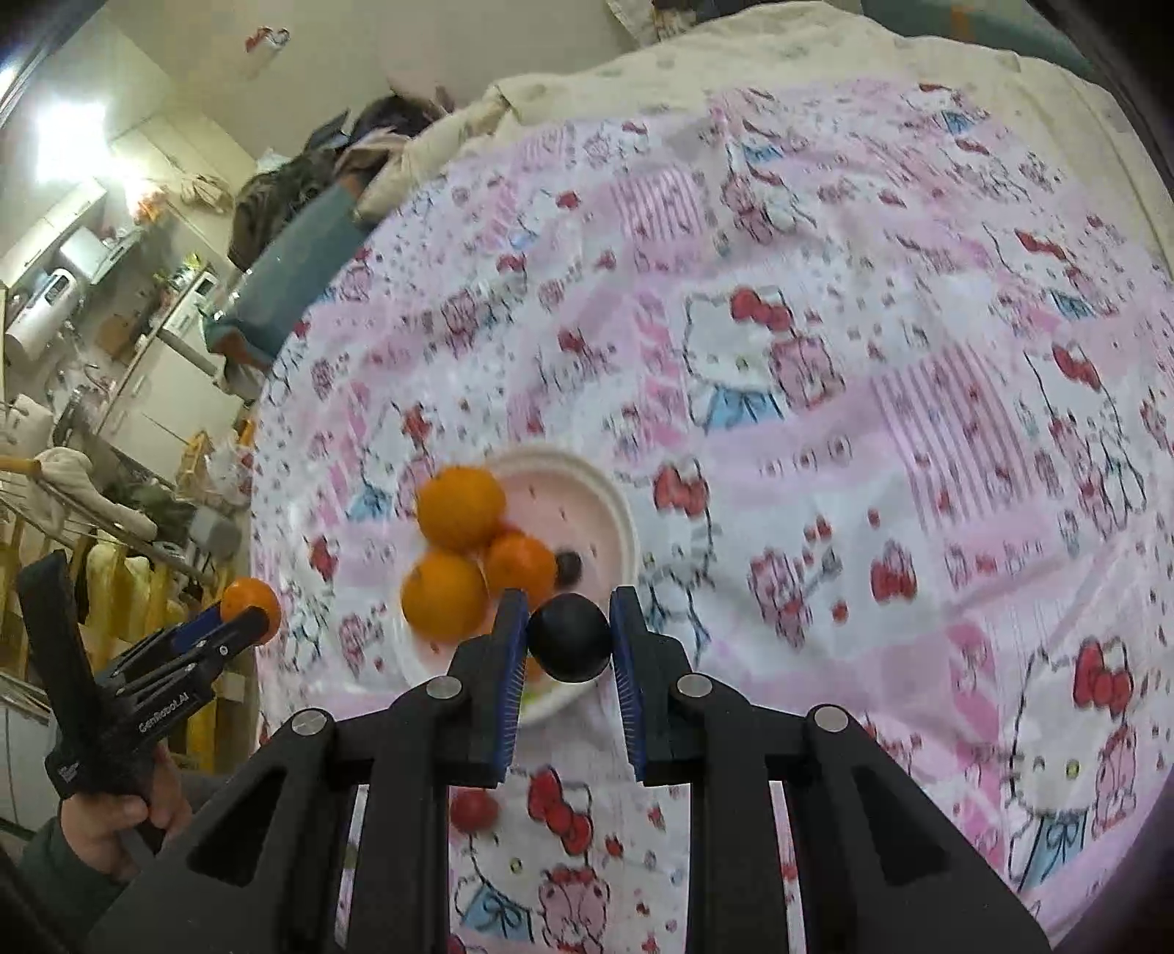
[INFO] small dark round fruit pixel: (569, 637)
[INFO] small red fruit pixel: (474, 809)
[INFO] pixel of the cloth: (844, 412)
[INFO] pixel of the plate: (588, 478)
